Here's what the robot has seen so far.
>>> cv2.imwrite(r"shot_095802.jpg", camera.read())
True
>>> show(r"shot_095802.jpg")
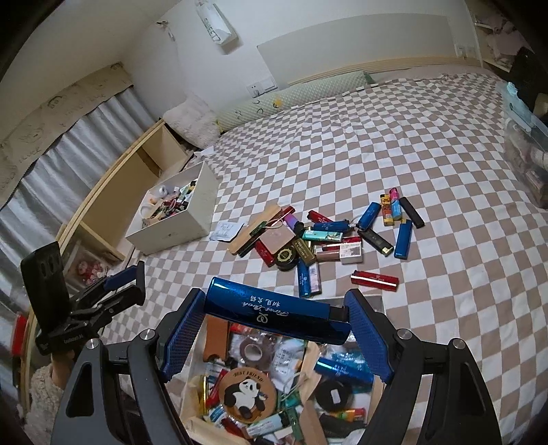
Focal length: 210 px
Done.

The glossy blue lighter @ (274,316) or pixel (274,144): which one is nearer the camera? the glossy blue lighter @ (274,316)
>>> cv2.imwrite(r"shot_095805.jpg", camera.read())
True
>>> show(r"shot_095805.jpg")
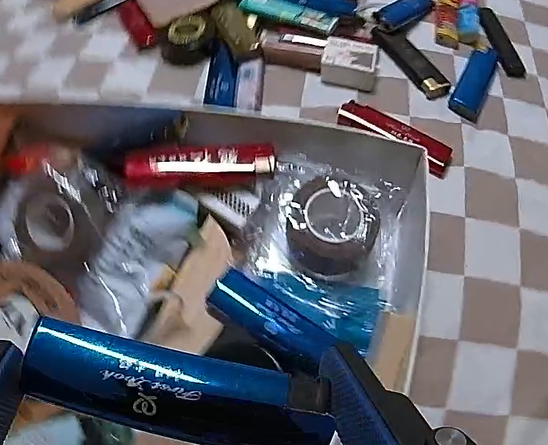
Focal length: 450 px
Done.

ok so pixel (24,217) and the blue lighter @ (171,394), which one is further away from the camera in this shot pixel (24,217)
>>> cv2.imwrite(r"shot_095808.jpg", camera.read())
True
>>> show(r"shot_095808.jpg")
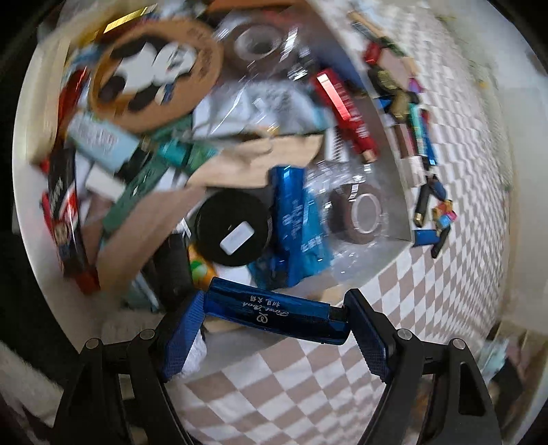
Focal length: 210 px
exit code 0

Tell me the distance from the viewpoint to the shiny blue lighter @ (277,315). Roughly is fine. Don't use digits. ten centimetres
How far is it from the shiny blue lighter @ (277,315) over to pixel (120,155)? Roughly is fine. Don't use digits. twelve centimetres
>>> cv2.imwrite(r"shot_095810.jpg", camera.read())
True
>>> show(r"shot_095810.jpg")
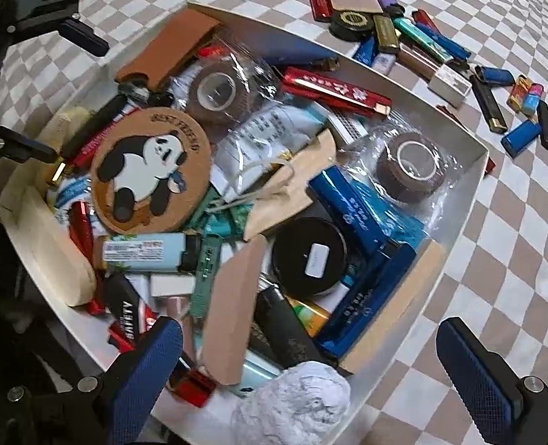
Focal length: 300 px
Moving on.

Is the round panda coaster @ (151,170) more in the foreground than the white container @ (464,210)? no
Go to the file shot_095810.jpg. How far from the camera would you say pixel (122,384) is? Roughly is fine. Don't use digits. seven centimetres
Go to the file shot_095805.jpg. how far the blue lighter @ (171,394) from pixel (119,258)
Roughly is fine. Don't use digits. fourteen centimetres
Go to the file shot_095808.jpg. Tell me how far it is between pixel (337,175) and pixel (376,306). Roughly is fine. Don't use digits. seventeen centimetres
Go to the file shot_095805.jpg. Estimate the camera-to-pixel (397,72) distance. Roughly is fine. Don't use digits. thirty-three centimetres
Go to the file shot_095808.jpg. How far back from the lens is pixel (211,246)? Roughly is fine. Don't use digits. twelve centimetres
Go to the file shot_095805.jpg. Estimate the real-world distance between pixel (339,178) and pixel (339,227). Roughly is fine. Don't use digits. three centimetres
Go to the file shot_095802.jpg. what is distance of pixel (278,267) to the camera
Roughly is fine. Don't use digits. forty-three centimetres
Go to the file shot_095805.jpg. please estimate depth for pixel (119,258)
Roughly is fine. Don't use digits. twenty-three centimetres
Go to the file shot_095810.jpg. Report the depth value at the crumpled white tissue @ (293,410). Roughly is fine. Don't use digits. thirteen centimetres
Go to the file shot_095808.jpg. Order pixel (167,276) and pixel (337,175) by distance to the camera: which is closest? pixel (167,276)
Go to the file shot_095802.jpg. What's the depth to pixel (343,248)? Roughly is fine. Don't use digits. thirty-seven centimetres
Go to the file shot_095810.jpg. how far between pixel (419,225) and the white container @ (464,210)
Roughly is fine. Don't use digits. four centimetres
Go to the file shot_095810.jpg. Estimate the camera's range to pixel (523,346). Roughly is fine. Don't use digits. eighteen centimetres
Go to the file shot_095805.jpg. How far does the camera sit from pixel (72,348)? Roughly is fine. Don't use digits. ten centimetres
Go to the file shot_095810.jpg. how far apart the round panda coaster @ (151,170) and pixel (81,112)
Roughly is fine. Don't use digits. twelve centimetres
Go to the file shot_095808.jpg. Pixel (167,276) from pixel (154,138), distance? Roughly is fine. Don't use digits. nine centimetres
